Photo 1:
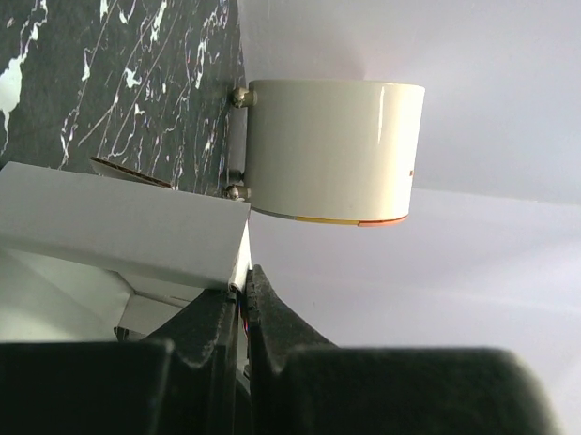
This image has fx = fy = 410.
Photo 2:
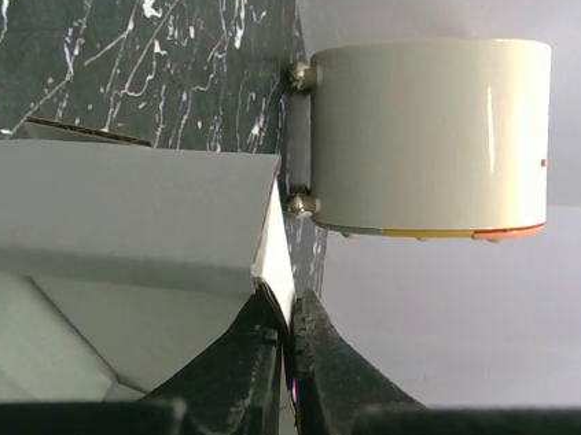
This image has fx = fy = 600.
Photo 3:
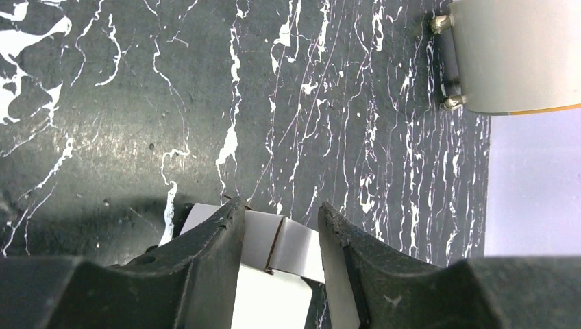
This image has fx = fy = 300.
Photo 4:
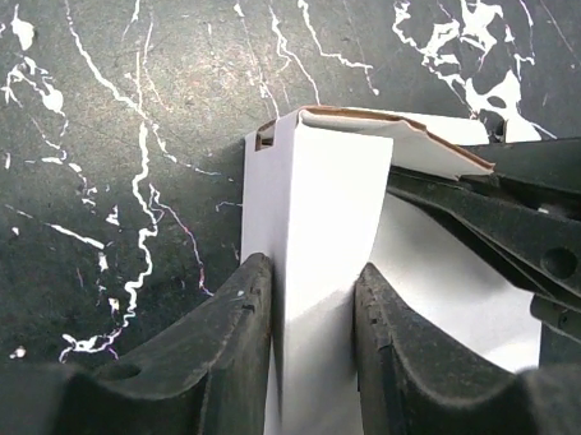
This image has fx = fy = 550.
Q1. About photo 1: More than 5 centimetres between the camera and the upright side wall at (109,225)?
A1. Yes.

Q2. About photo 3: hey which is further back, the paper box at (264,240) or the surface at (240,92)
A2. The surface at (240,92).

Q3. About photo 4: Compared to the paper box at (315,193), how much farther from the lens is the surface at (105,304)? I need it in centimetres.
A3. Roughly 6.3 centimetres.

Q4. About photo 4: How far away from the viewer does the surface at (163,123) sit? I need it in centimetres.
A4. Roughly 18.9 centimetres.

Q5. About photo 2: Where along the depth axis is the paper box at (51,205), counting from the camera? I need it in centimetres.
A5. Roughly 11.0 centimetres.

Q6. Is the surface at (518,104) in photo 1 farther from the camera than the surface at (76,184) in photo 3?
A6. Yes.

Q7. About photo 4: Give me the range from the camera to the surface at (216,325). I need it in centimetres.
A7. Roughly 9.7 centimetres.

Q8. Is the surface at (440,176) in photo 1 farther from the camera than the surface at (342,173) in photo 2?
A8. Yes.

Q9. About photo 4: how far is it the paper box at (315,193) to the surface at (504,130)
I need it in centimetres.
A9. Roughly 13.7 centimetres.

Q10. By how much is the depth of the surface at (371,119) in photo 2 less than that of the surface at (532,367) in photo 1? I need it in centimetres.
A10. 27.7 centimetres.

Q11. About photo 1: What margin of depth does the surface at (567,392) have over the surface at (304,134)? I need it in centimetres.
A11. Roughly 29.6 centimetres.

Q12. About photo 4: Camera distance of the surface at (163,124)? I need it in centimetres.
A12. Roughly 18.9 centimetres.

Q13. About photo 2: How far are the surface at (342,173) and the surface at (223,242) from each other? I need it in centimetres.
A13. Roughly 45.4 centimetres.

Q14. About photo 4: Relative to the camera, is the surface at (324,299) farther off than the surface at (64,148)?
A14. No.

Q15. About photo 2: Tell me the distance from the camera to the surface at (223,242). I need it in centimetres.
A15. Roughly 10.5 centimetres.

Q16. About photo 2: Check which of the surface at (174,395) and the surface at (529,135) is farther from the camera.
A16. The surface at (529,135).

